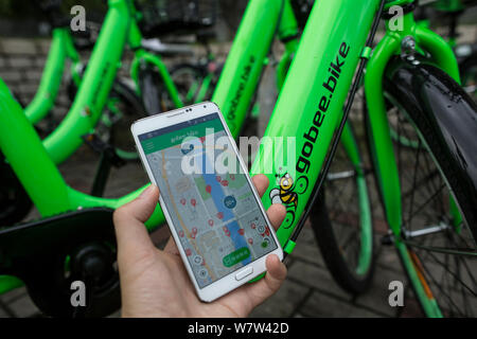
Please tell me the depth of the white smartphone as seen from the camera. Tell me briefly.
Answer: It's about 299 millimeters away.
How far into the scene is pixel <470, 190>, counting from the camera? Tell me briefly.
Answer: It's roughly 273 millimeters from the lens.
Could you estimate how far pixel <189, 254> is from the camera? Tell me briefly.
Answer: 283 millimeters from the camera.
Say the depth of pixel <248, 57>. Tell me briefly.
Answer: Approximately 444 millimeters.
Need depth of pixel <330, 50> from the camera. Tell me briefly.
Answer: Around 309 millimeters.
